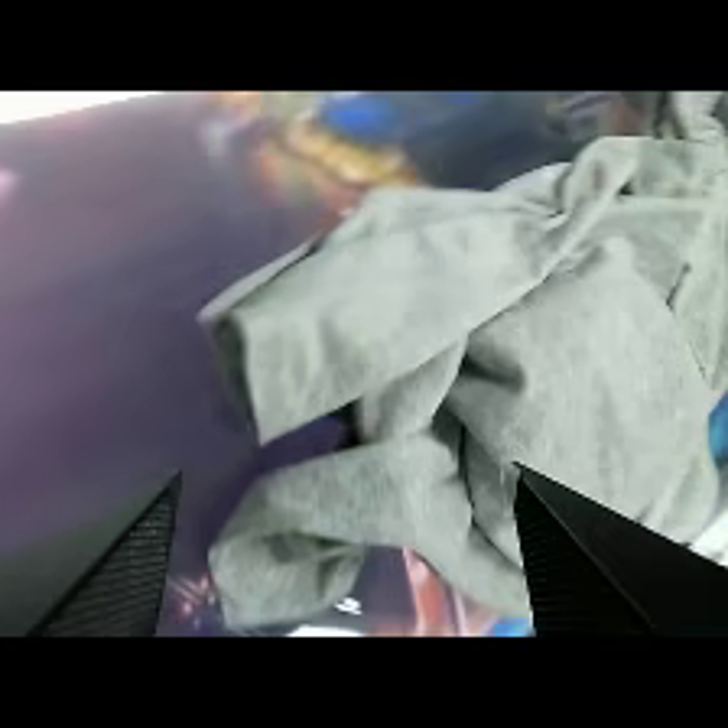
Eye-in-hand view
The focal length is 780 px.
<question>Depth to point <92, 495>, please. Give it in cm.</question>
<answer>Roughly 34.0 centimetres.</answer>
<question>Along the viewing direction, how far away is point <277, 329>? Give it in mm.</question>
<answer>Roughly 357 millimetres.</answer>
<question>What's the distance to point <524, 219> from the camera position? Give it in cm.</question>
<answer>Roughly 45.8 centimetres.</answer>
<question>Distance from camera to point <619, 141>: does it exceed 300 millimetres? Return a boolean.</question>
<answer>True</answer>
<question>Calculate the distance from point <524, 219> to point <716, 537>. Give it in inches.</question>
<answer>Roughly 16.7 inches.</answer>
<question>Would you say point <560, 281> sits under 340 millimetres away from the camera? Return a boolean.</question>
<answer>False</answer>
